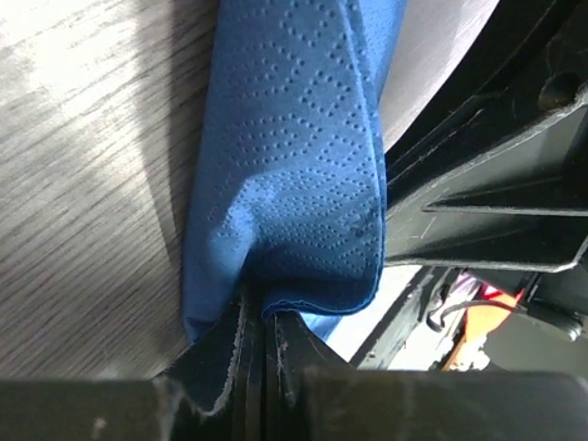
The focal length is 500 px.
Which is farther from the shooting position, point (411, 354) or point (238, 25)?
point (411, 354)

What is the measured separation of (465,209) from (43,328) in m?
0.115

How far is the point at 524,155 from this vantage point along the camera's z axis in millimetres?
141

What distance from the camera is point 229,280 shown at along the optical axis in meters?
0.114

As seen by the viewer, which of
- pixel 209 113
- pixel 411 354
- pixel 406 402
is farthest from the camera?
pixel 411 354

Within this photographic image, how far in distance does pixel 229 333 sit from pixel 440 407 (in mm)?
71

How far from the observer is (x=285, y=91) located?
87 millimetres

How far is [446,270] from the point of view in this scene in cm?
45.8

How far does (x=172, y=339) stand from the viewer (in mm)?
131

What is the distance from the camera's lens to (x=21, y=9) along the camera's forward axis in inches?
2.41

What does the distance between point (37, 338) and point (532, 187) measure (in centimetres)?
13.7

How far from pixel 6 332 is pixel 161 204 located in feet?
0.122

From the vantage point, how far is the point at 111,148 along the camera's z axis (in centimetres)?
8.4

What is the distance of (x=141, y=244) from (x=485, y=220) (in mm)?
108

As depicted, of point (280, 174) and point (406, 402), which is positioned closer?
point (406, 402)

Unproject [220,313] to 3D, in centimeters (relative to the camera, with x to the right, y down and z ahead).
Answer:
(-1.8, 2.3, 12.0)

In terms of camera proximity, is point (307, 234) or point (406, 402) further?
point (307, 234)

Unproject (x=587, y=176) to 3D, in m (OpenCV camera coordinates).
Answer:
(0.084, -0.012, 0.144)

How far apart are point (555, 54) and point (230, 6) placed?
0.084 m

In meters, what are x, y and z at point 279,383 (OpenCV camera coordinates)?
(-0.002, 0.025, 0.073)

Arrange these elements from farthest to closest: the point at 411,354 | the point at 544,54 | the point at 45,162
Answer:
the point at 411,354 → the point at 544,54 → the point at 45,162

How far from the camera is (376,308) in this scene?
13.20 inches

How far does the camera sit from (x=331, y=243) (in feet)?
0.363
